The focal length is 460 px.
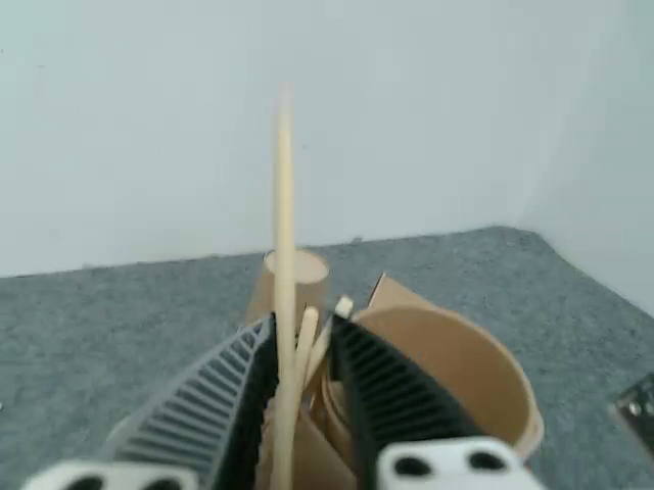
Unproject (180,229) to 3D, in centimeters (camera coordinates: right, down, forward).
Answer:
(-14.7, -1.1, 50.3)

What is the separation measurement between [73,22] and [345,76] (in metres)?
0.254

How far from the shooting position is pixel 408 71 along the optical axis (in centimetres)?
51.7

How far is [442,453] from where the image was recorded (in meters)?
0.074

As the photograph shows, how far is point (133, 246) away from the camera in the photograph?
1.619 ft

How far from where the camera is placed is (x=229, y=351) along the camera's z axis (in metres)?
0.107

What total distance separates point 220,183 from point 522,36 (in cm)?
39.8

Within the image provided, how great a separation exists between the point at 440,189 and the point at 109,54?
42.6cm

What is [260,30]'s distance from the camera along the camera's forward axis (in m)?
0.430

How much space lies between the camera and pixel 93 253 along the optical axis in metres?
0.480

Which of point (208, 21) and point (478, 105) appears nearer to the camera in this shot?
point (208, 21)

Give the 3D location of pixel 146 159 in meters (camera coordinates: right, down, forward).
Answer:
(-0.162, -0.076, 0.447)

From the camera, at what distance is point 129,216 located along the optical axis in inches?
18.62

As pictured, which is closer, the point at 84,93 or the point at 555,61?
the point at 84,93

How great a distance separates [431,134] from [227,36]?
27.8 centimetres

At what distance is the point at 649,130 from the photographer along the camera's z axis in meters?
0.579
